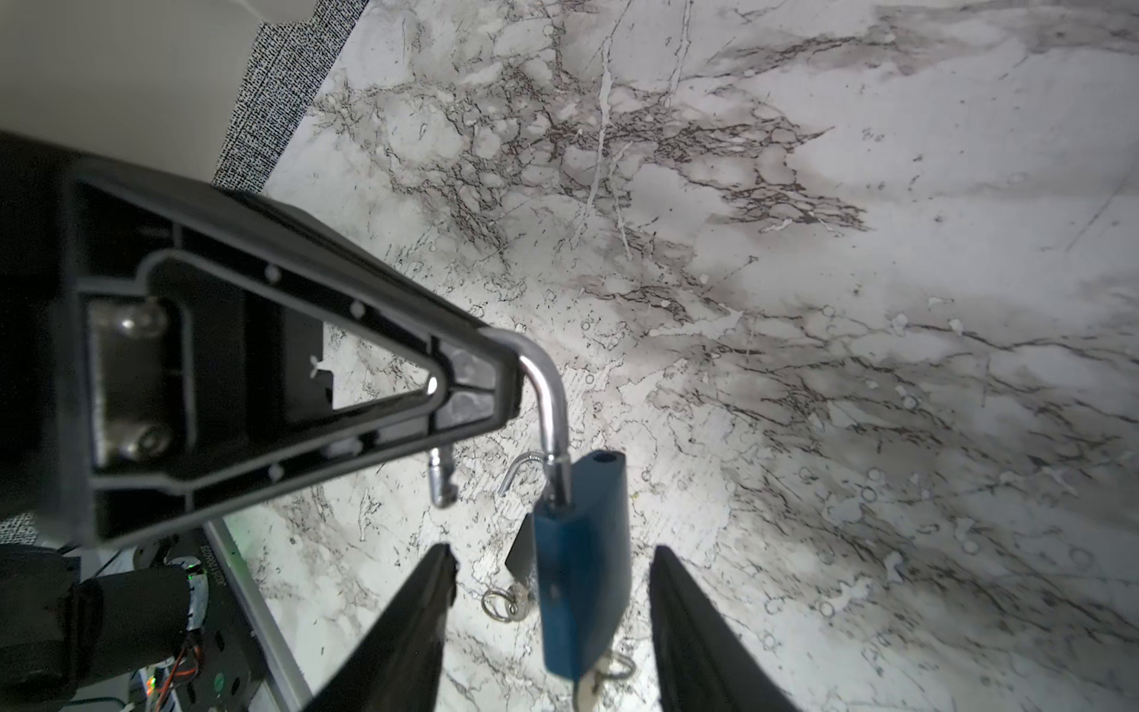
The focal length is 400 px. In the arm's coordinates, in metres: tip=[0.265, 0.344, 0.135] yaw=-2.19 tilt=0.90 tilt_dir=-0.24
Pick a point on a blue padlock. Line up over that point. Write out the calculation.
Blue padlock: pixel (582, 572)
Spot straight below the gripper: (548, 568)
Error right in the image ≈ 0.011 m
Error up in the image ≈ 0.000 m
Image right, in the arm's axes = (cos(yaw), sin(yaw)) = (cos(-2.19), sin(-2.19)) = (-0.580, -0.814)
Image up, in the arm's axes = (-sin(yaw), cos(yaw)) = (0.814, -0.580)
Move = error right × image right + error up × image up = 0.011 × (-0.580, -0.814) + 0.000 × (0.814, -0.580) = (-0.006, -0.009) m
Target = tip + move = (0.265, 0.344) + (-0.006, -0.009) = (0.259, 0.335) m
Length of the move = √((-0.006)² + (-0.009)²) = 0.011 m
Lined up before the move (within 0.02 m)? 0.011 < 0.02, so yes
